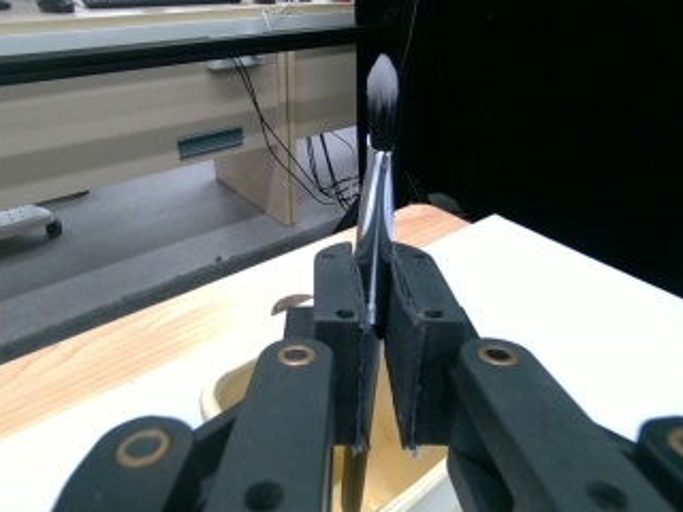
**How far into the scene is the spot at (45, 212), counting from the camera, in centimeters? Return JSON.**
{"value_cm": 158.2}

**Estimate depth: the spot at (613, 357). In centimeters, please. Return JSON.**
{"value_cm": 33.9}

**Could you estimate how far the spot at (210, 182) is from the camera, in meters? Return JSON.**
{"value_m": 2.080}

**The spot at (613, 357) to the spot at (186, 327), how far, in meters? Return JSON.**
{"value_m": 0.325}

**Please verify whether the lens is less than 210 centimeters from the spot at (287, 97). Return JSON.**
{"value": true}

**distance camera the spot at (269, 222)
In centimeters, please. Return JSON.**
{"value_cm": 177.8}

